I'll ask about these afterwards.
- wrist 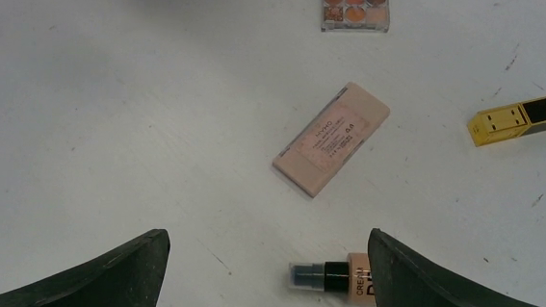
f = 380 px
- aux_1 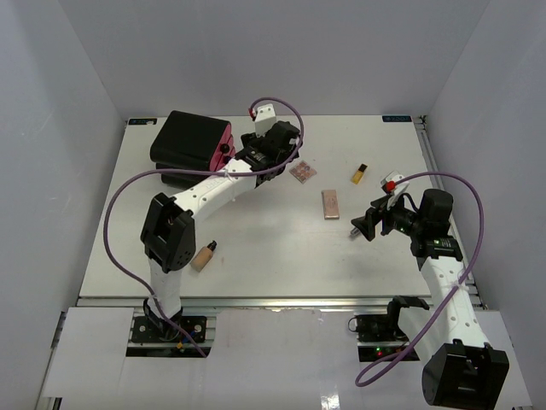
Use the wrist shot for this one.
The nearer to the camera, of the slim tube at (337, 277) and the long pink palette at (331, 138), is the slim tube.
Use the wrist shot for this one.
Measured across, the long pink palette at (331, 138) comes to 5 centimeters.
